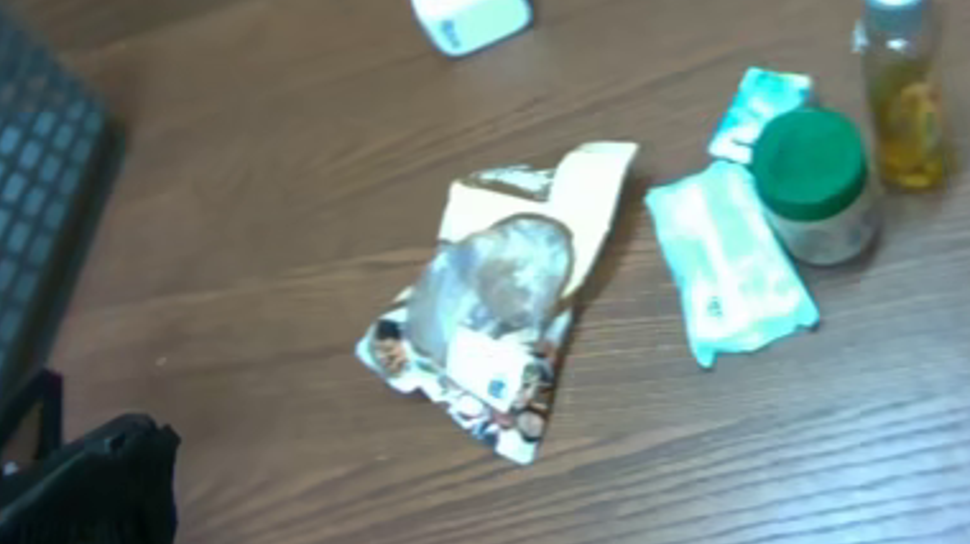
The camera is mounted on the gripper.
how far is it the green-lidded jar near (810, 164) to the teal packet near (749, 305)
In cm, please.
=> 10cm.
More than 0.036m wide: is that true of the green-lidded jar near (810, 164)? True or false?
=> True.
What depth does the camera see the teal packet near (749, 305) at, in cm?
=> 51cm.
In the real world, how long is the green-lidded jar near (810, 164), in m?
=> 0.10m.
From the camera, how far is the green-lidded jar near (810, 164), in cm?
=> 47cm.
